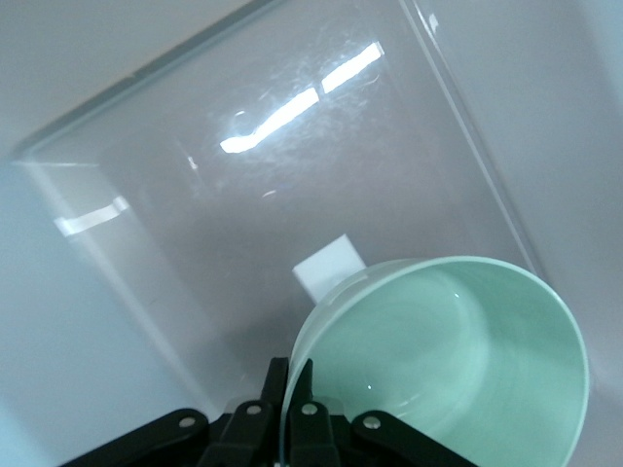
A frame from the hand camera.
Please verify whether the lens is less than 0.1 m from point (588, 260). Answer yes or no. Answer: No
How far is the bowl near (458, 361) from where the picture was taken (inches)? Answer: 7.3
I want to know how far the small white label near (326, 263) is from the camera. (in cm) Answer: 21.2
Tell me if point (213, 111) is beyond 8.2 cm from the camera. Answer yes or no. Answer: Yes
